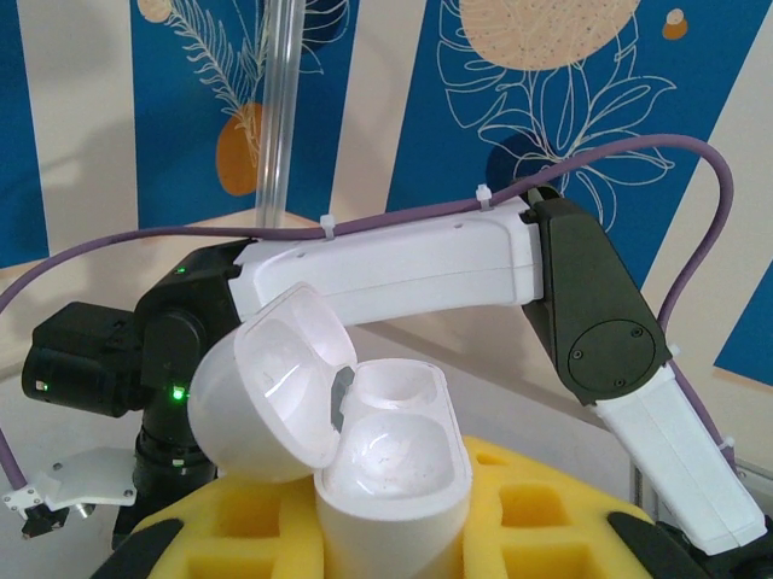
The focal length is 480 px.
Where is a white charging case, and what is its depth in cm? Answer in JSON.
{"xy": [393, 475], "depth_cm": 6.1}
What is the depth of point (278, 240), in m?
0.308
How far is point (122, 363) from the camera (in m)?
0.300
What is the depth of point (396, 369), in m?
0.087
